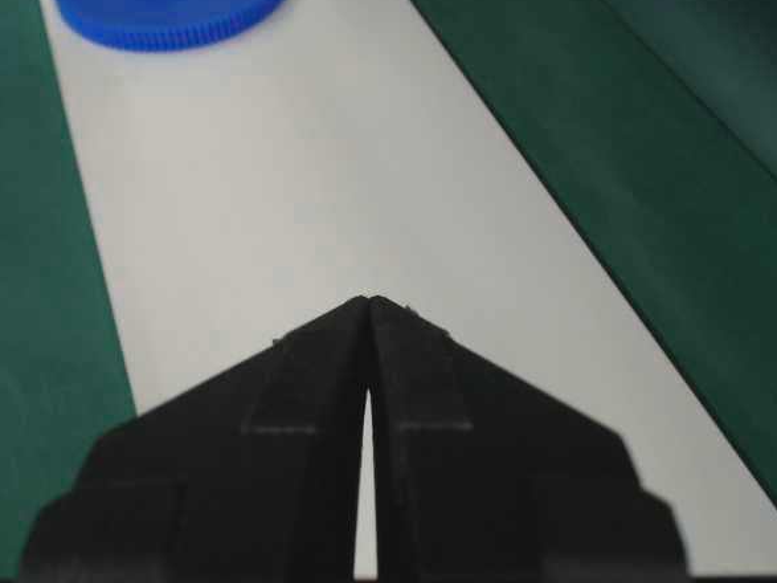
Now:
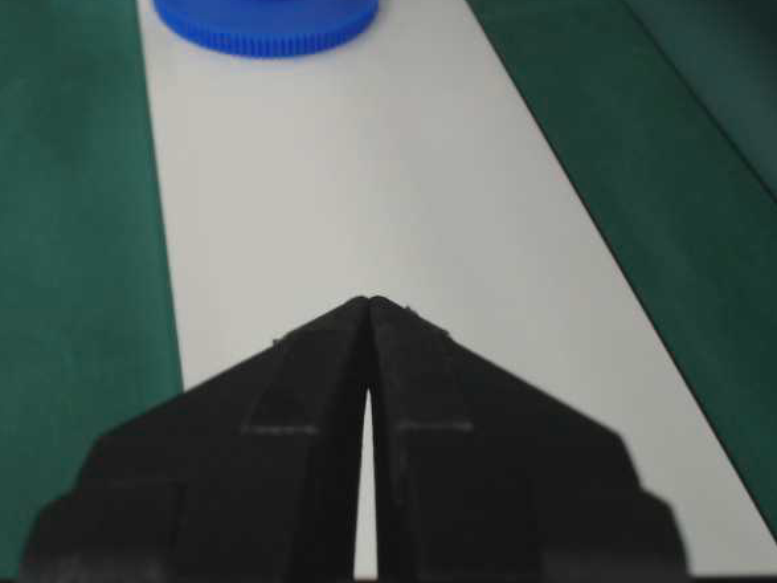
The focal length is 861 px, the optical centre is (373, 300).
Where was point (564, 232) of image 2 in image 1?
[505, 187]
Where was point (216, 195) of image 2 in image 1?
[145, 201]
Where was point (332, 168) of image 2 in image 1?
[262, 155]
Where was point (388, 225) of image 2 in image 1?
[325, 207]
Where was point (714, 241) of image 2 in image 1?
[659, 174]
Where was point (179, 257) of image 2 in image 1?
[114, 271]
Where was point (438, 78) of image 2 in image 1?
[361, 45]
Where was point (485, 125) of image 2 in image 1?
[413, 87]
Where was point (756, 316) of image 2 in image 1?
[709, 244]
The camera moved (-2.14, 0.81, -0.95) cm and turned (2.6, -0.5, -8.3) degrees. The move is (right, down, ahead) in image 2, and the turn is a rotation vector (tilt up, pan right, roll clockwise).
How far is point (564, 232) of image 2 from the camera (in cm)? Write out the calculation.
Match in image 1: (505, 187)
Lens distortion: small
With the camera's turn undone = (505, 187) rotated by (-2.6, 0.5, 8.3) degrees = (524, 247)
Disparity in x = 524 - 564 = -40 px
Pixels from centre = 524 - 373 = 151 px
Depth = (focal length * move right - pixels from centre * move ahead) / disparity = (861 * (-2.14) - 151 * (-0.95)) / (-40) = (-1842.54 - (-143.45)) / (-40) = -1699.09 / (-40) = 42.5 cm
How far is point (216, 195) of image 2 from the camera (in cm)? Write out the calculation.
Match in image 1: (145, 201)
Lens distortion: small
With the camera's turn undone = (145, 201) rotated by (-2.6, 0.5, 8.3) degrees = (168, 209)
Disparity in x = 168 - 216 = -48 px
Pixels from centre = 168 - 373 = -205 px
Depth = (focal length * move right - pixels from centre * move ahead) / disparity = (861 * (-2.14) - (-205) * (-0.95)) / (-48) = (-1842.54 - 194.75) / (-48) = -2037.29 / (-48) = 42.4 cm
